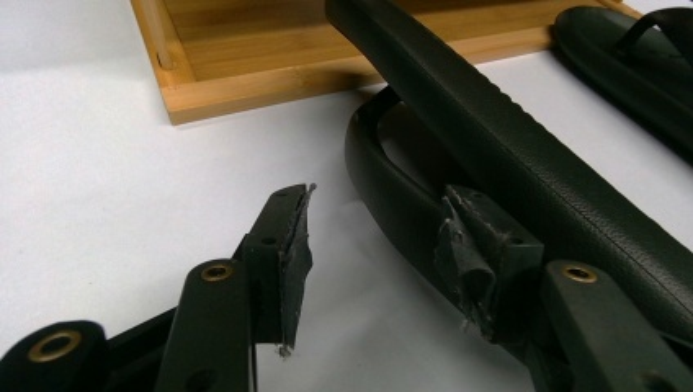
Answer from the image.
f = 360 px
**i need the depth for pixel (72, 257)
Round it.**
6 in.

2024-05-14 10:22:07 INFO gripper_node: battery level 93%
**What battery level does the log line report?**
The log line reports a battery level of 93%.

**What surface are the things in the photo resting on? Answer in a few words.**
A plain white surface

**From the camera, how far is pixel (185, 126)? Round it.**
8 in.

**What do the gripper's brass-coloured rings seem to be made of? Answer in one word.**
Metal

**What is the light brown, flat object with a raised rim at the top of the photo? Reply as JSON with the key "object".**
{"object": "tray"}

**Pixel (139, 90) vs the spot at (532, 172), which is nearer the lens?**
The spot at (532, 172).

